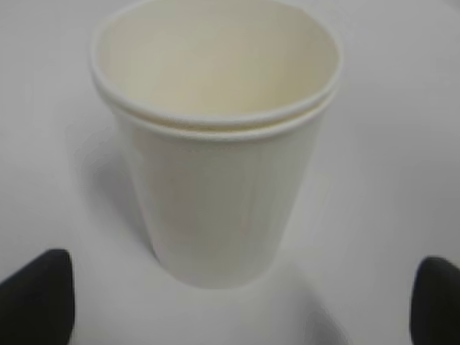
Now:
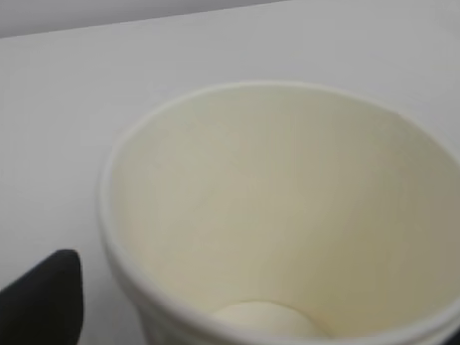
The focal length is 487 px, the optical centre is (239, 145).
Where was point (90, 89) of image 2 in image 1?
[72, 24]
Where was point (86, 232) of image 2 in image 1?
[76, 128]
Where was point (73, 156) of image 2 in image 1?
[61, 75]
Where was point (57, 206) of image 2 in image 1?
[51, 111]
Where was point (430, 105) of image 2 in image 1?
[364, 28]
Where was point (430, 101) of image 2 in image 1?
[365, 25]
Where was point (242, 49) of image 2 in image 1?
out of view
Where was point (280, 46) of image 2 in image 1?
out of view
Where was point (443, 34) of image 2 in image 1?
out of view
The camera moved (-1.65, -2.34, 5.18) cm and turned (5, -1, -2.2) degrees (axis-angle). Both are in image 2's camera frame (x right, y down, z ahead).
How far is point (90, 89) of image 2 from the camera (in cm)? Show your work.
Same point in image 1: (72, 24)
Lens distortion: small
With the camera's turn undone = (72, 24) rotated by (-5, 1, 2.2) degrees = (88, 63)
Shift in y = 63 − 89 = -26 px
Pixels from centre = 63 − 145 = -82 px
Depth = (focal length × move down − pixels from centre × move ahead) / shift = (487 × (-2.34) − (-82) × 5.18) / (-26) = (-1139.58 − (-424.76)) / (-26) = -714.82 / (-26) = 27.5 cm
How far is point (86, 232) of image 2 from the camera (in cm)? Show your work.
Same point in image 1: (76, 128)
Lens distortion: small
With the camera's turn undone = (76, 128) rotated by (-5, 1, 2.2) degrees = (85, 164)
Shift in y = 164 − 232 = -68 px
Pixels from centre = 164 − 145 = 19 px
Depth = (focal length × move down − pixels from centre × move ahead) / shift = (487 × (-2.34) − 19 × 5.18) / (-68) = (-1139.58 − 98.42) / (-68) = -1238 / (-68) = 18.2 cm
